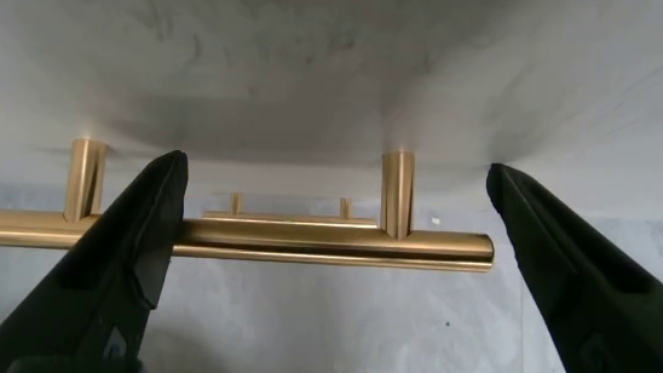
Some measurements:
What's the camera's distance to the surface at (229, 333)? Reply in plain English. Approximately 51.5 cm.
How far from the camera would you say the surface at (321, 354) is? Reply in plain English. It's roughly 51.5 cm from the lens.
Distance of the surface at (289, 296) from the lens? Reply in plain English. Maybe 52.0 cm.
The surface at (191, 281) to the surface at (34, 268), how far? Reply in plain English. The distance is about 21.8 cm.
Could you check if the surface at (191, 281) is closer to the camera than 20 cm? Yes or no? no
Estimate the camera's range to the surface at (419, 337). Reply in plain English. Its depth is about 51.8 cm.
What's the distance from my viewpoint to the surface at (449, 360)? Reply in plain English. Somewhere near 51.6 cm.
